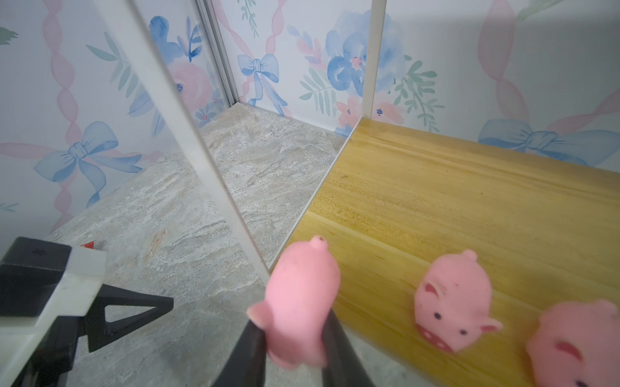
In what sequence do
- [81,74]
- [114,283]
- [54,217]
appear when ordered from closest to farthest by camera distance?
[114,283]
[81,74]
[54,217]

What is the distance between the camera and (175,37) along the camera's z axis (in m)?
0.517

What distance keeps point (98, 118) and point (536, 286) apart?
66.8cm

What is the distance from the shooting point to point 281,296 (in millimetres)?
83

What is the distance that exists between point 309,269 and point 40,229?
632 mm

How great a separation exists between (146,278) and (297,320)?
354 millimetres

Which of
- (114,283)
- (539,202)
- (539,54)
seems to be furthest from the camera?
(114,283)

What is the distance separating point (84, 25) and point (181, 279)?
1.506 ft

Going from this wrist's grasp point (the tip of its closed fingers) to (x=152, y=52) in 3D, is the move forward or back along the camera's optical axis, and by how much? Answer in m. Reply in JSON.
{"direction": "back", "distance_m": 0.046}

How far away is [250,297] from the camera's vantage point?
0.992 feet

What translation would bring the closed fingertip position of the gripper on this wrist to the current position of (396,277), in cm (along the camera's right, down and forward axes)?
(6.8, 0.1, 4.7)

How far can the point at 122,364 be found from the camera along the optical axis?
0.883 feet

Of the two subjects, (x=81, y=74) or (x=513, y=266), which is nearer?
(x=513, y=266)

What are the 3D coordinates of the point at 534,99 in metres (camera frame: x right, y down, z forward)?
(0.336, -0.121, 0.303)

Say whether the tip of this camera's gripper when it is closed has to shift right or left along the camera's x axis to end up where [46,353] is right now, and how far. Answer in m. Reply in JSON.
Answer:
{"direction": "left", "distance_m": 0.171}

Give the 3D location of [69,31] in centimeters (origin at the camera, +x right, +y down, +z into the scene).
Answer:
(-38.9, -26.5, 37.9)

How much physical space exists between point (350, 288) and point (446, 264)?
0.184 feet

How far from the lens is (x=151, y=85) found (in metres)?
0.052

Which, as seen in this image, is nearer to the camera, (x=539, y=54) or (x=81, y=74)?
(x=539, y=54)

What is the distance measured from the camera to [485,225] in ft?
0.512

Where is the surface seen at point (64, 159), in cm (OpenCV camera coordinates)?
(-45.5, -6.2, 43.2)

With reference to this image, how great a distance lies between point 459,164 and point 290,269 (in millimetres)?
192

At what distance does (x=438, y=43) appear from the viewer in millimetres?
327

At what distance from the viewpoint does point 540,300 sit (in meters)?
0.125

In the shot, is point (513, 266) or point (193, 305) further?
point (193, 305)

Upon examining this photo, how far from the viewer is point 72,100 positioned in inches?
16.22

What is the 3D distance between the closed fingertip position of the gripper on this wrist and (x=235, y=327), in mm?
230
